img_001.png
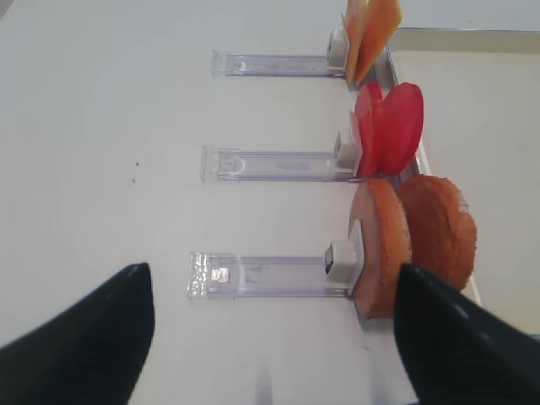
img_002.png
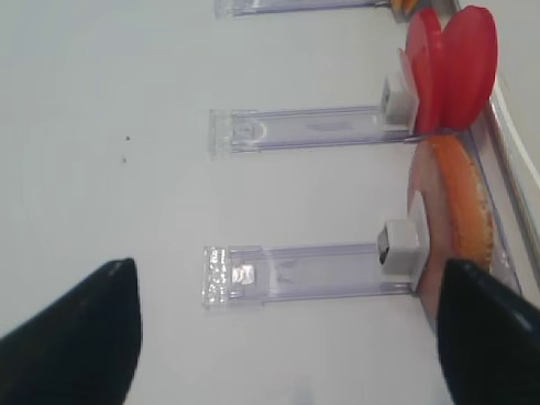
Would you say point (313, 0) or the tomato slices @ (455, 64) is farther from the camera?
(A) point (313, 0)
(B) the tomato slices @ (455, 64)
(A)
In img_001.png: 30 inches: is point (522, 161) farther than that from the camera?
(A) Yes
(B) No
(B)
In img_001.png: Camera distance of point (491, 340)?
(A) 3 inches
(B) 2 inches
(A)
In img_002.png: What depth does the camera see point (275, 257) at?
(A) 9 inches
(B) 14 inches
(B)
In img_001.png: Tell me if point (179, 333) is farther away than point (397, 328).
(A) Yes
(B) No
(A)
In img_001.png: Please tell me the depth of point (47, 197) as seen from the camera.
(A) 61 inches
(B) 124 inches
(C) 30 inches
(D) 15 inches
(D)
